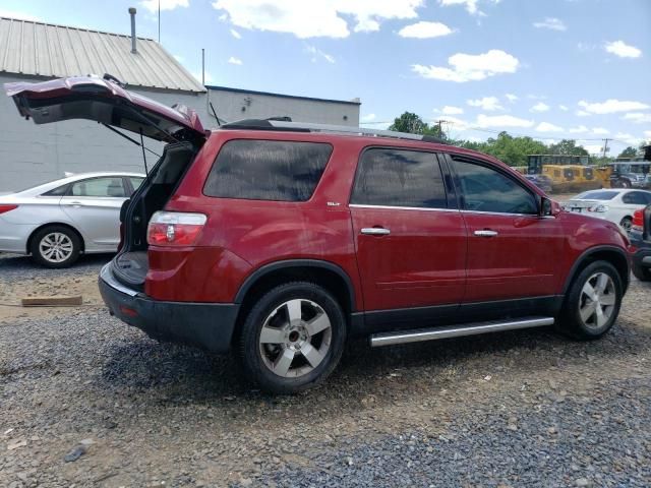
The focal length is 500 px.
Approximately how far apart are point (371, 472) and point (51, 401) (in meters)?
2.23

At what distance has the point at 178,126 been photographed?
3395mm

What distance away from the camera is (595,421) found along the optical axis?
3256mm

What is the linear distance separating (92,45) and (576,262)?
16.3 m

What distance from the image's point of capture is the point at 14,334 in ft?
15.3

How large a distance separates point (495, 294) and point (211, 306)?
235 cm

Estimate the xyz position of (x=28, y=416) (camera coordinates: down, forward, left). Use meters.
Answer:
(1.10, 3.21, 1.89)

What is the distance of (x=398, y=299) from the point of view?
12.3 ft

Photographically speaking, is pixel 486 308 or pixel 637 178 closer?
pixel 486 308

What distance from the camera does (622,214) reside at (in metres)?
14.1

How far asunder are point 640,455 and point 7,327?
531cm

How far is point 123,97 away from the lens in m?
3.11

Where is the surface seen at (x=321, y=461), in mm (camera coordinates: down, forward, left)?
(1203, 2789, 20)

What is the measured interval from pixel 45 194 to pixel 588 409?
7.66m

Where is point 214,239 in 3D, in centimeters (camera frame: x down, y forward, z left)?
(-3, 320, 71)

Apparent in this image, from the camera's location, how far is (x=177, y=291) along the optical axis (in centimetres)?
322

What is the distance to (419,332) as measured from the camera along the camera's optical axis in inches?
150

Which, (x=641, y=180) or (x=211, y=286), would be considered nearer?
(x=211, y=286)

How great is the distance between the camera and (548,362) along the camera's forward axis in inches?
168

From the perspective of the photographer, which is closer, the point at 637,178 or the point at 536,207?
the point at 536,207

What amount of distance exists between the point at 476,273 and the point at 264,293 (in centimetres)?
176

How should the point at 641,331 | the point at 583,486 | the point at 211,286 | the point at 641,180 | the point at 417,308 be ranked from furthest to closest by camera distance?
1. the point at 641,180
2. the point at 641,331
3. the point at 417,308
4. the point at 211,286
5. the point at 583,486

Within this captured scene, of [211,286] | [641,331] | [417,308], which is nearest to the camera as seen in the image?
[211,286]
